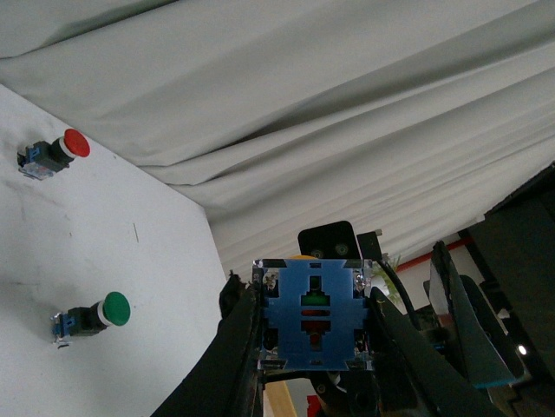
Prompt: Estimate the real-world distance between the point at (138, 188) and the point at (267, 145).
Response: 272 millimetres.

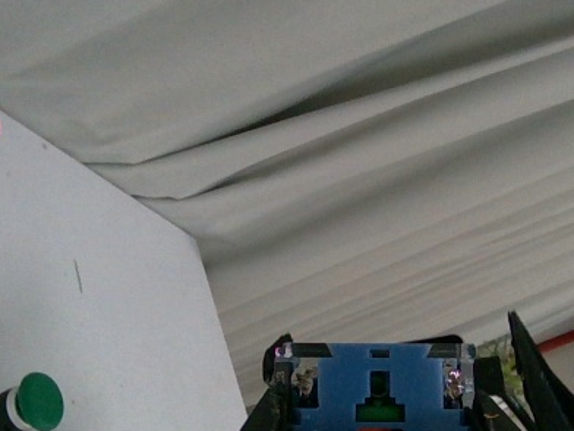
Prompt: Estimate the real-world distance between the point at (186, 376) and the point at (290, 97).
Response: 359 millimetres.

